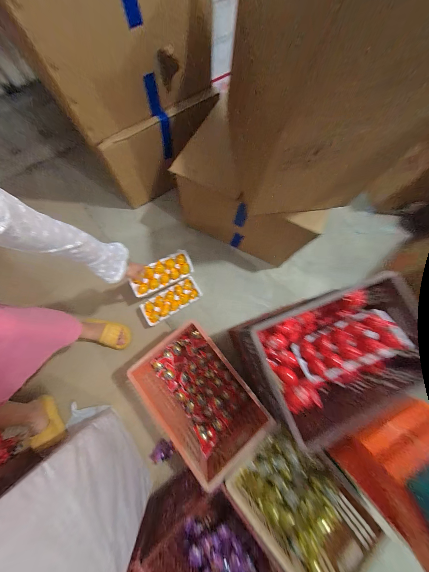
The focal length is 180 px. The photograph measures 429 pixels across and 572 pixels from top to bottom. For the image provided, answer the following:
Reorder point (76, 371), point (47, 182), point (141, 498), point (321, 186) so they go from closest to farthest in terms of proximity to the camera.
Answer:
point (321, 186) < point (141, 498) < point (76, 371) < point (47, 182)

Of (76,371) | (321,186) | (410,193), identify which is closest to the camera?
(321,186)

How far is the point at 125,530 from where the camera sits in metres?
0.549

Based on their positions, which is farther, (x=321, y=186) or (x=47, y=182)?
(x=47, y=182)

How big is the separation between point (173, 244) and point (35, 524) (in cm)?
106.4

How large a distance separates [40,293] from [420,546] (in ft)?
4.625

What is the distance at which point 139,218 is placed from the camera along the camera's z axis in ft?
3.719

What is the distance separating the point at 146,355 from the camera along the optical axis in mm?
681

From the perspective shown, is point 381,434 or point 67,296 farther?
point 67,296

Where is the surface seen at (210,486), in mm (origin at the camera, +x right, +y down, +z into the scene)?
(-13, 634, 582)

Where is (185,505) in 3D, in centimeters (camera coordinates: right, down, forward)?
(-11.1, 82.6, 69.5)

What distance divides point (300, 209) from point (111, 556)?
1.162m

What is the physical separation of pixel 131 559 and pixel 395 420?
830 mm

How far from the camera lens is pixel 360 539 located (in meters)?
0.591

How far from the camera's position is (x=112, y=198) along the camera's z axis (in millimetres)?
1156

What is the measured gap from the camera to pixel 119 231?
1142 millimetres

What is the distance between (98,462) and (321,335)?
0.832 meters

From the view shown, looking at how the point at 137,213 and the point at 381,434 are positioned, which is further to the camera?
the point at 137,213

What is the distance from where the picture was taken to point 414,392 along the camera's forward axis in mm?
460

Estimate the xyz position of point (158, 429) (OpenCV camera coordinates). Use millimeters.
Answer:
(-255, 647, 835)

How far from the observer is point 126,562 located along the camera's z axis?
50.8 cm

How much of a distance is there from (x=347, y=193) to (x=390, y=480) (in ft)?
2.409

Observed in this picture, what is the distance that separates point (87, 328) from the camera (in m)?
0.844
